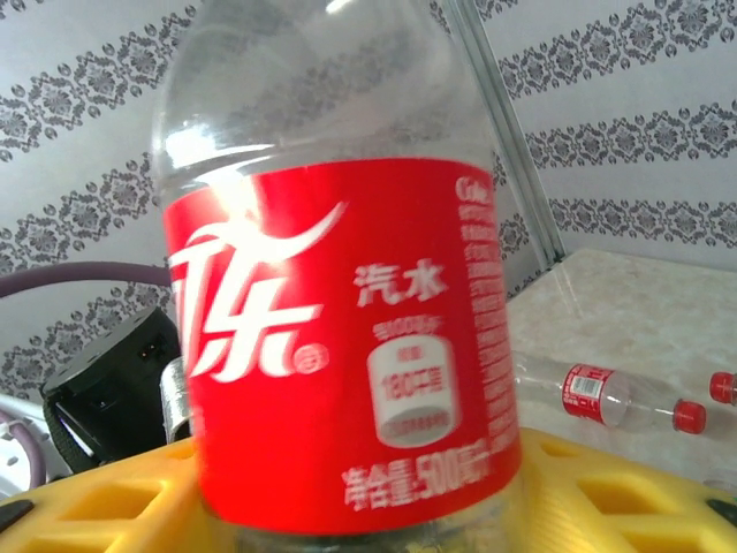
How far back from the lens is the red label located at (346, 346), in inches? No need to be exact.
2 in
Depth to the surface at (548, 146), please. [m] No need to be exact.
0.78 m
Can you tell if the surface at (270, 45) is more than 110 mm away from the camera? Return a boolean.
false
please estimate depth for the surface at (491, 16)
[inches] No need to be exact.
28 in
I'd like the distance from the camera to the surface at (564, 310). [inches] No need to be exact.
29 in
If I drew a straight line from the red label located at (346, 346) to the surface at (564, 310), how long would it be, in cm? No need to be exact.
74 cm
